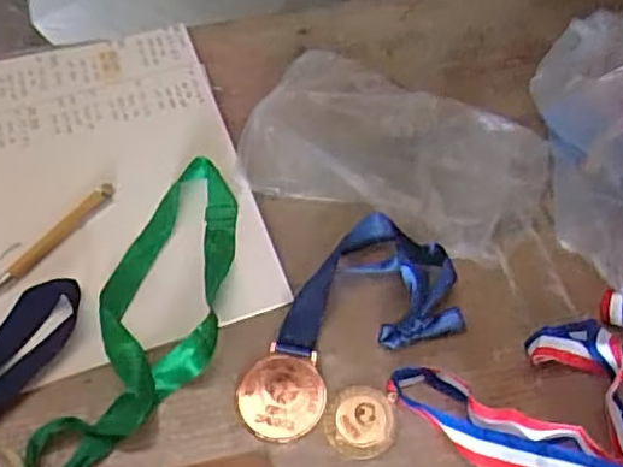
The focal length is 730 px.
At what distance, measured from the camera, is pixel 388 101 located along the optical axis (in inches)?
26.01

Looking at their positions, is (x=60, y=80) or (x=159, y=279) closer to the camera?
(x=159, y=279)

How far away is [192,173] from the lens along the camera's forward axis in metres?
0.625

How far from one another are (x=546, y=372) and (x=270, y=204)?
260mm

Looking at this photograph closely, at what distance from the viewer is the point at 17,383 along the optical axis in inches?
20.87

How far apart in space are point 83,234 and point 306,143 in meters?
0.211

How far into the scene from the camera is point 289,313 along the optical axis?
0.551 m

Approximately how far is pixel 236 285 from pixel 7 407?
0.609 feet

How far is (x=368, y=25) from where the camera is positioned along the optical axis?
29.49 inches

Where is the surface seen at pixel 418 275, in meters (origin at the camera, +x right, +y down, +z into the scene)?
(0.078, 0.030, 0.538)

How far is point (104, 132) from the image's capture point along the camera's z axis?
0.675 m

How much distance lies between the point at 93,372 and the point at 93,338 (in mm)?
25

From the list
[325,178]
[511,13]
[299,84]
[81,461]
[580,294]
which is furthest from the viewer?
[511,13]

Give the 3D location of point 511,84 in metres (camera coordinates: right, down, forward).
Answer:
(0.192, -0.143, 0.707)

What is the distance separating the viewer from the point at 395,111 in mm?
656

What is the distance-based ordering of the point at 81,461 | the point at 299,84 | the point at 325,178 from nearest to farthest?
the point at 81,461 < the point at 325,178 < the point at 299,84

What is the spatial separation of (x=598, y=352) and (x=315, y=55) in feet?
1.241

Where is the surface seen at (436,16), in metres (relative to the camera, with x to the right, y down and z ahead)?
(0.127, -0.220, 0.746)

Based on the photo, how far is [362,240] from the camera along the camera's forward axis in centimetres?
57.6

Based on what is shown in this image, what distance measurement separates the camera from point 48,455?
0.493 m

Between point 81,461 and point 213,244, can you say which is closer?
point 81,461

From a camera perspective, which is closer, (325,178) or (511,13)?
(325,178)

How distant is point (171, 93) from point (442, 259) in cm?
30.9
